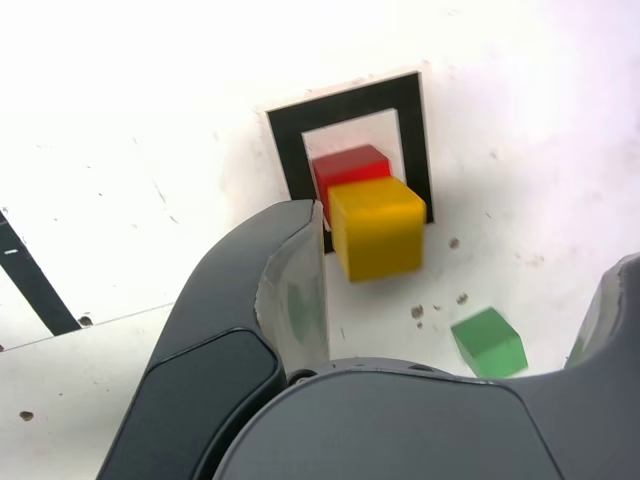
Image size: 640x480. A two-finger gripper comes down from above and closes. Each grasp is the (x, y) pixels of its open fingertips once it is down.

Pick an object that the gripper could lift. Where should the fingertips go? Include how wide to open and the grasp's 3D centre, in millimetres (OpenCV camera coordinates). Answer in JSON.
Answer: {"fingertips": [[304, 222], [429, 203]], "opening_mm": 72, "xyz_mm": [28, -16, 218]}

